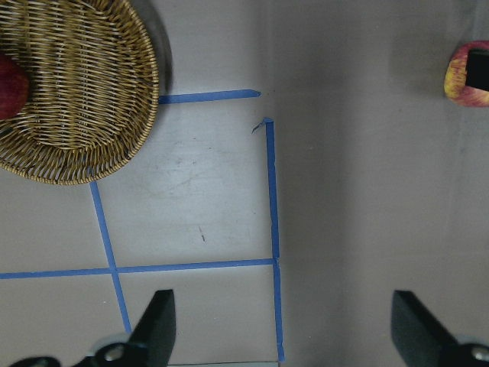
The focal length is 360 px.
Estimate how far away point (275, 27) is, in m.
0.400
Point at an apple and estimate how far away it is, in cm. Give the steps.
Position in the image: (14, 80)
Edge pixels: (14, 62), (14, 115)
Size in the image = 115 - 62 = 53 px
True size: about 5.8 cm
Depth = focal length * true size / size in the image = 360 * 5.8 / 53 = 39.4 cm
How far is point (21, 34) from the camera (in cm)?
40.1
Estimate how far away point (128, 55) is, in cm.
40.8
